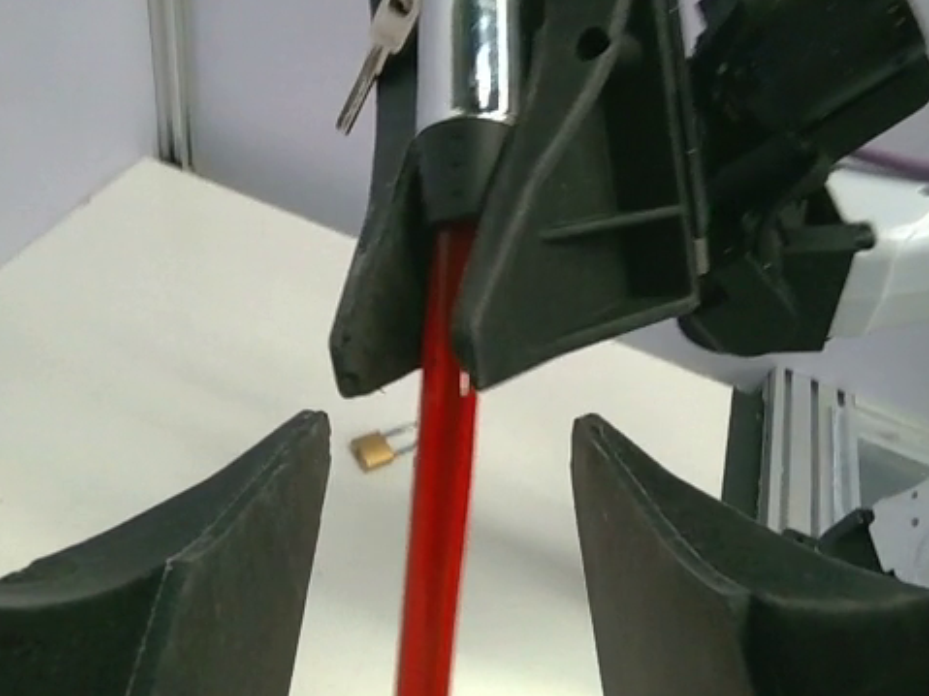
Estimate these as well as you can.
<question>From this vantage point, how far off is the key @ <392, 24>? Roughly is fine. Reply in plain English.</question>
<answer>Looking through the camera, the key @ <392, 24> is about 19 cm away.</answer>
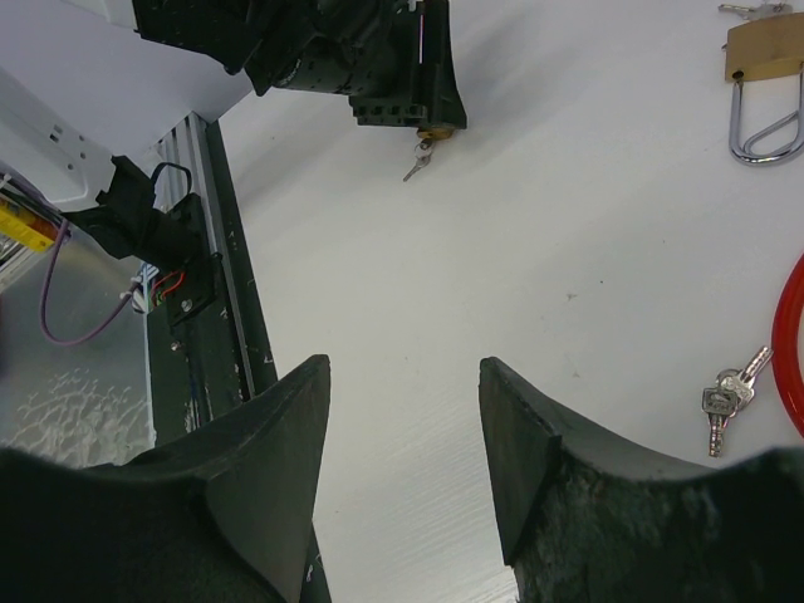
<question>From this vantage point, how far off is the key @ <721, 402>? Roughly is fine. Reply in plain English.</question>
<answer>Looking through the camera, the key @ <721, 402> is about 29 cm away.</answer>
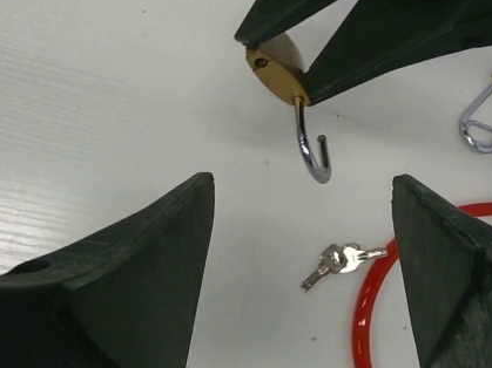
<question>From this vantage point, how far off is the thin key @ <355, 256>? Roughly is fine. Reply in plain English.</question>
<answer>Looking through the camera, the thin key @ <355, 256> is about 35 cm away.</answer>
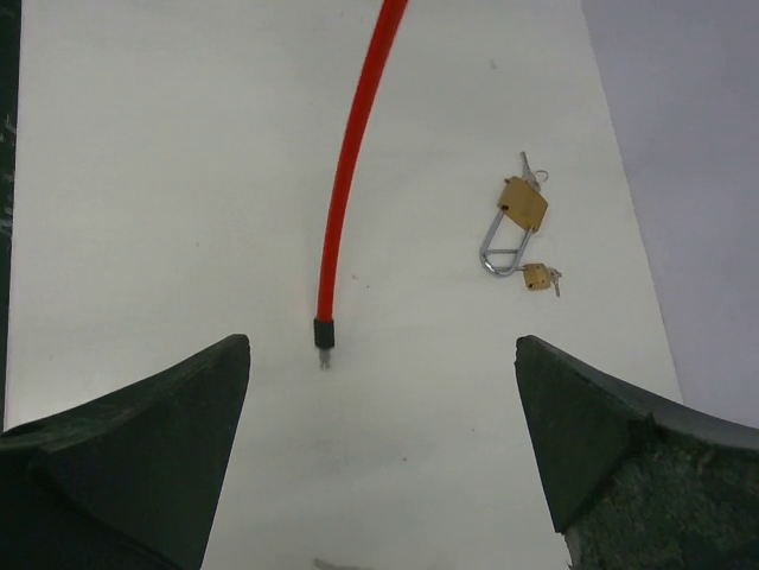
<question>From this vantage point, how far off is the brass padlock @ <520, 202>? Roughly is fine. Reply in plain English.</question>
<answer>Looking through the camera, the brass padlock @ <520, 202> is about 54 cm away.</answer>
